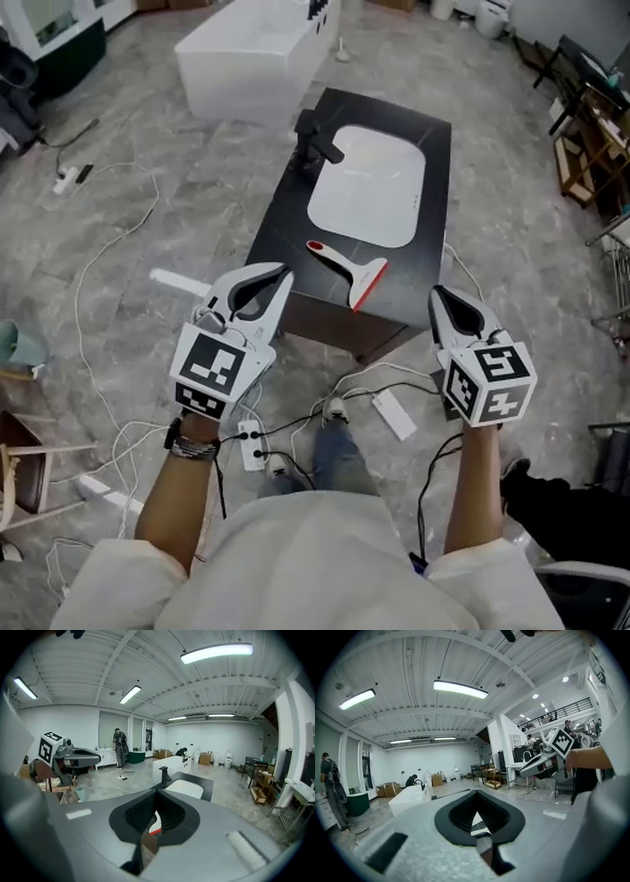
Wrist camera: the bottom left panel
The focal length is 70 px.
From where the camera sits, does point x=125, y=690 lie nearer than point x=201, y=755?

Yes

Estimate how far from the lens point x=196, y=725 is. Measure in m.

4.55 m

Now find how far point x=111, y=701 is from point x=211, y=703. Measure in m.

4.41 m

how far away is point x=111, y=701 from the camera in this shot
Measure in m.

2.63 m

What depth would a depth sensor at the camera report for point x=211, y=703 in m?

2.44 m

